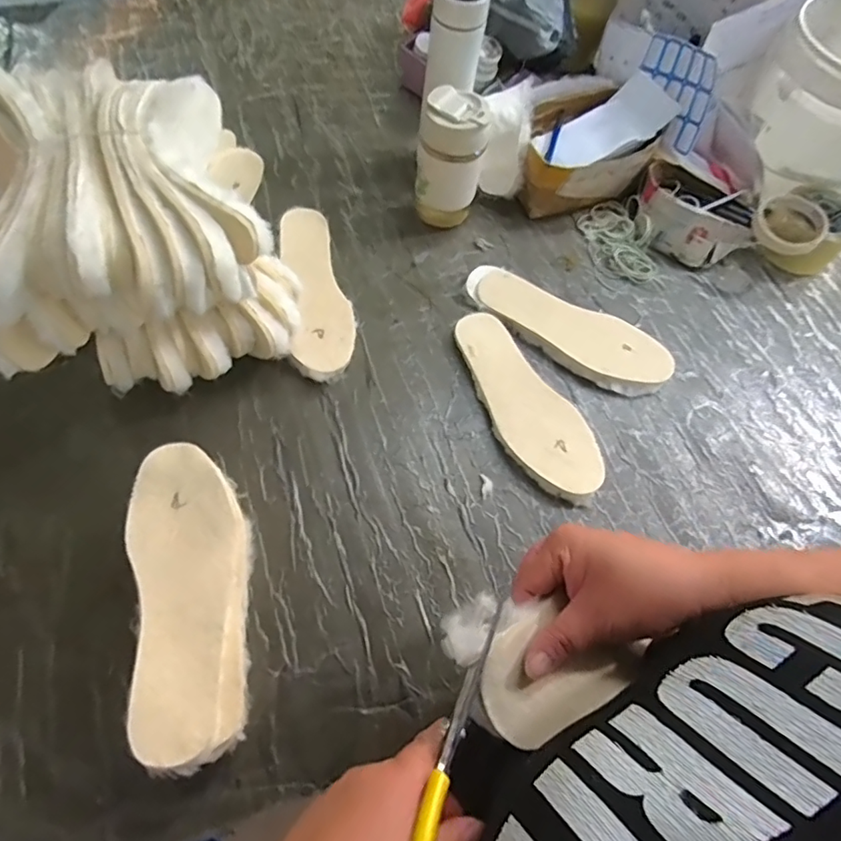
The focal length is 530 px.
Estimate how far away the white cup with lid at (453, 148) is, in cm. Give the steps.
Endpoints: (462, 91), (436, 228)
Physical size: about 18.2 cm
Size in the image = sqrt((462 - 436)^2 + (228 - 91)^2) = 139 px
Depth = focal length * physical size / size in the image = 530 * 18.2 / 139 = 69.4 cm
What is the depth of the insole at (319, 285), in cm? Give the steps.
Endpoints: (308, 208), (326, 381)
Physical size: about 21.8 cm
Size in the image = sqrt((326 - 308)^2 + (381 - 208)^2) = 174 px
Depth = focal length * physical size / size in the image = 530 * 21.8 / 174 = 66.4 cm
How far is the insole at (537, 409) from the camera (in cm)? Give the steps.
Endpoints: (454, 326), (598, 491)
Physical size: about 25.5 cm
Size in the image = sqrt((598 - 454)^2 + (491 - 326)^2) = 219 px
Depth = focal length * physical size / size in the image = 530 * 25.5 / 219 = 61.7 cm
